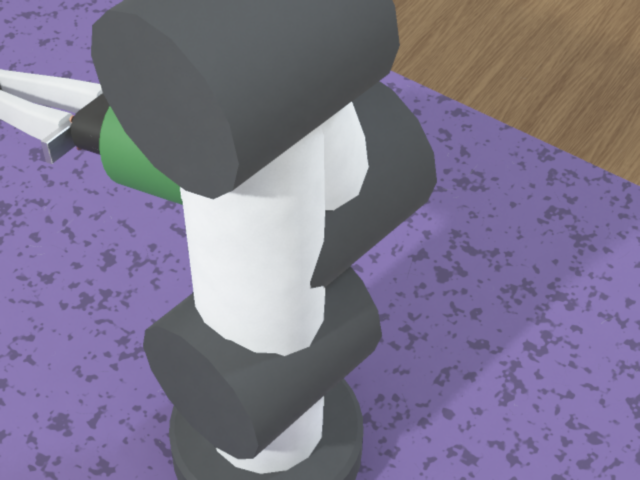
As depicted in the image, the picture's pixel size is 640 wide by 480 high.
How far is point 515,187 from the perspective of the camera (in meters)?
1.059

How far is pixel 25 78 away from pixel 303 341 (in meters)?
0.284

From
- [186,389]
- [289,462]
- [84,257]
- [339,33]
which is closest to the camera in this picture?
[339,33]

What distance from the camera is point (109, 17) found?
0.582 m

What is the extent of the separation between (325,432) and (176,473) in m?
0.104

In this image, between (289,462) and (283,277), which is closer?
(283,277)

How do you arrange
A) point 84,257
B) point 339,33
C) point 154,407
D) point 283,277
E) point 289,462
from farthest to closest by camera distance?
point 84,257 → point 154,407 → point 289,462 → point 283,277 → point 339,33

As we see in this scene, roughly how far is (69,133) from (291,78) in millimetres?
294

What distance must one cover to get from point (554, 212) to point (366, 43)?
472mm

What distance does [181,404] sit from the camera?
0.808 metres

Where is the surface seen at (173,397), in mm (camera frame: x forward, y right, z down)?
(811, -91, 98)

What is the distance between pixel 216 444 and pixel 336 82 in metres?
0.293

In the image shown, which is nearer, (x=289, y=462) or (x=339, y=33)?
(x=339, y=33)

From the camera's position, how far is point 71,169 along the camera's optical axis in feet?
3.499

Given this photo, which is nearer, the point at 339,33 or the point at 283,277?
the point at 339,33

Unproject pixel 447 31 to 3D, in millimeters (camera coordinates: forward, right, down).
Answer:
(2132, 208, -341)

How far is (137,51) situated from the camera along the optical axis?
58.2 centimetres

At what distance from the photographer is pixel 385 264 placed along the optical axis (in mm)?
1007

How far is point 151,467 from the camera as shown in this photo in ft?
2.925

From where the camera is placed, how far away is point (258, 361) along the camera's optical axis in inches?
29.25

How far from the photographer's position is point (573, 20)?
2153 millimetres

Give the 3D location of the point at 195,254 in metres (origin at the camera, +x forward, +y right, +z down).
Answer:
(0.707, -0.067, 0.008)

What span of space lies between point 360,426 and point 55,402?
0.722ft
